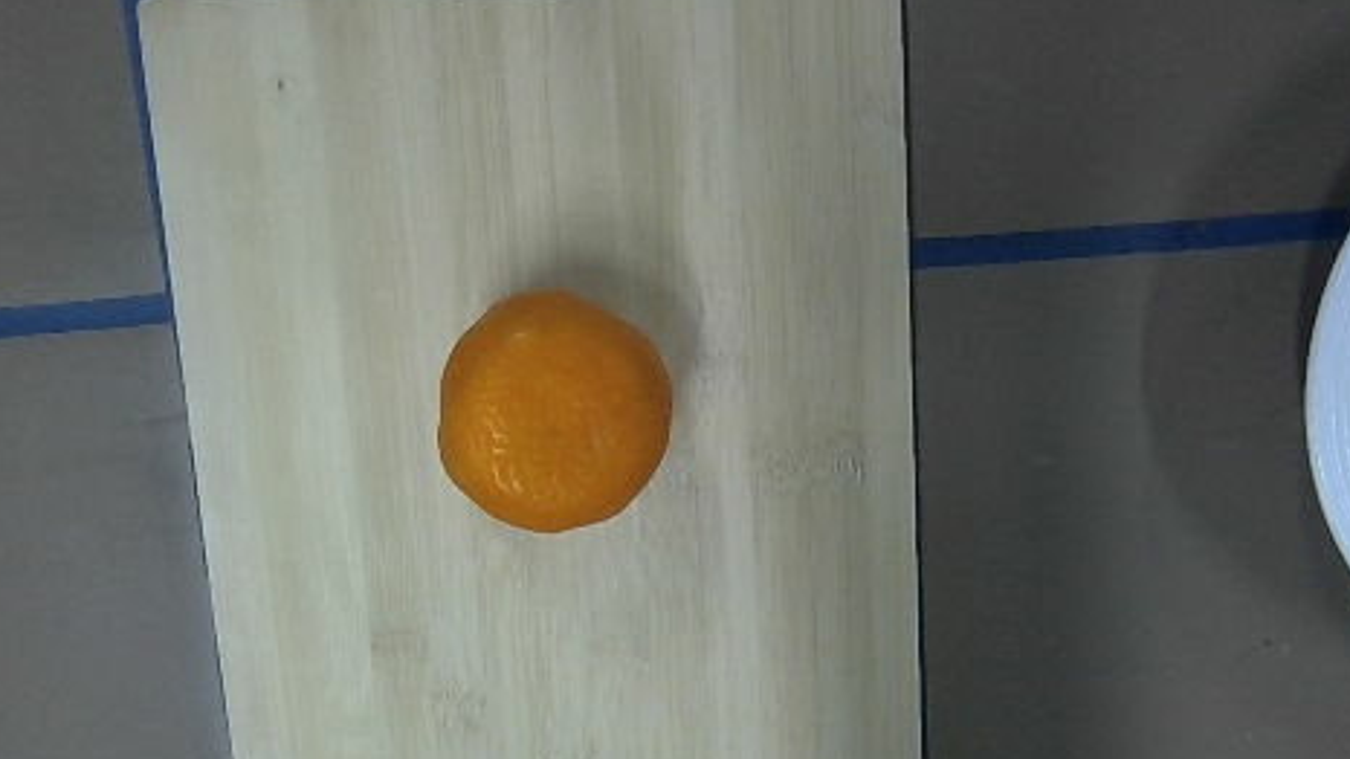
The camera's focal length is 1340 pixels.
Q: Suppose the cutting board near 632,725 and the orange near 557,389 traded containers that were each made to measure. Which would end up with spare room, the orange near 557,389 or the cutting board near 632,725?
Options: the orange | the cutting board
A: the orange
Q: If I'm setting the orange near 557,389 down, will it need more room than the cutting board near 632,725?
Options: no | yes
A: no
